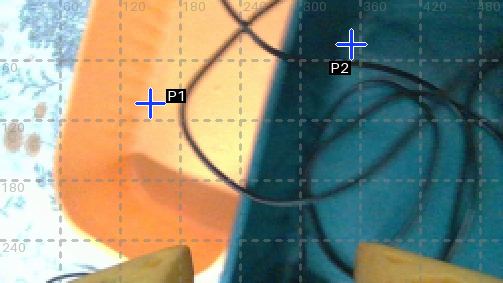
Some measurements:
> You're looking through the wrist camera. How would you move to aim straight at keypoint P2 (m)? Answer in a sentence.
Move the gripper 0.052 meters right and 0.037 meters up.
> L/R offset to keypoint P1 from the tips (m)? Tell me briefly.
Around 0.103 meters left.
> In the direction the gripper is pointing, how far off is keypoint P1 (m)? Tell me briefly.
About 0.199 meters, forward only.
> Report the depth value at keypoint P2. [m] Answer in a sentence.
Its depth is about 0.207 meters.
